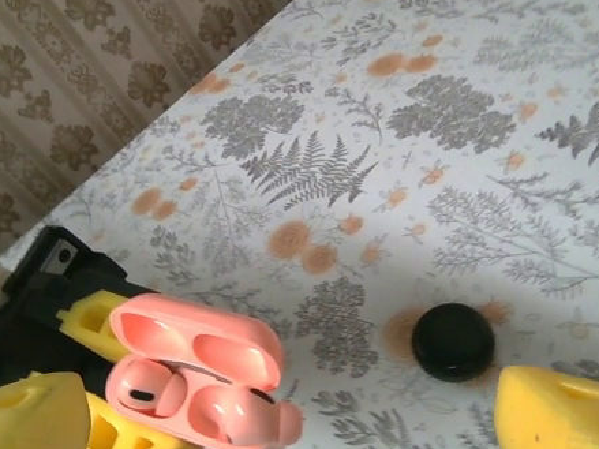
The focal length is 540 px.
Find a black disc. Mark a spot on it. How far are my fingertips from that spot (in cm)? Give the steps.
Where the fingertips would meet: pixel (291, 395), depth ≈ 9.3 cm
Black disc: pixel (455, 343), depth ≈ 31.2 cm
Ahead = object depth - fingertip depth = 31.2 - 9.3 = 21.9 cm
Right of the fingertips ≈ 9.9 cm
Down from the fingertips ≈ 5.3 cm
Straight-line distance = √(ahead² + right² + down²) = √(21.9² + 9.9² + 5.3²) = 24.6 cm
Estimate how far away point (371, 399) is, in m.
0.33
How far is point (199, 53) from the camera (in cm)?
82.6
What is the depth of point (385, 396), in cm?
32.9
